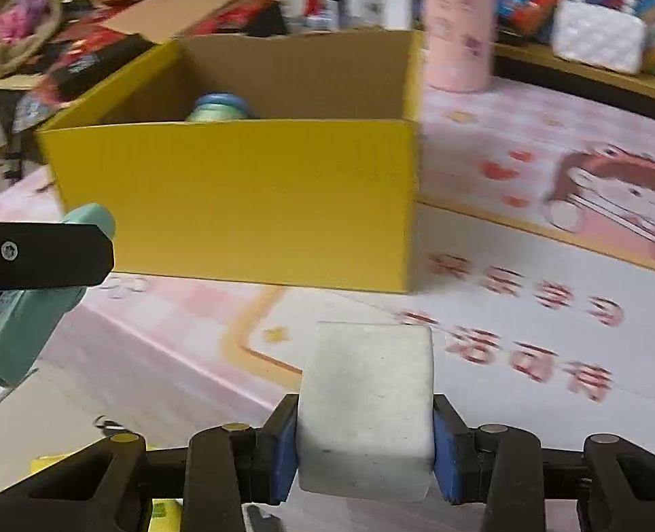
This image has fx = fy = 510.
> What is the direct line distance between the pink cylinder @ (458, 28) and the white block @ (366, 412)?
Roughly 0.581 meters.
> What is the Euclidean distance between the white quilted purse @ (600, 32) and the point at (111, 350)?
Roughly 0.708 meters.
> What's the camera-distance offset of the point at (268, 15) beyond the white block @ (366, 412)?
Roughly 0.699 meters.
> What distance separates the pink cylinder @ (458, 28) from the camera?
Roughly 0.570 meters.
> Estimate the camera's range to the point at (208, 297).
Roughly 0.342 meters.
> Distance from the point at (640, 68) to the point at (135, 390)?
Roughly 0.768 meters.
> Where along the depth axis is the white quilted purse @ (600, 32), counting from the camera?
Roughly 0.584 meters.
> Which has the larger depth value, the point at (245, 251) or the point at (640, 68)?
The point at (640, 68).
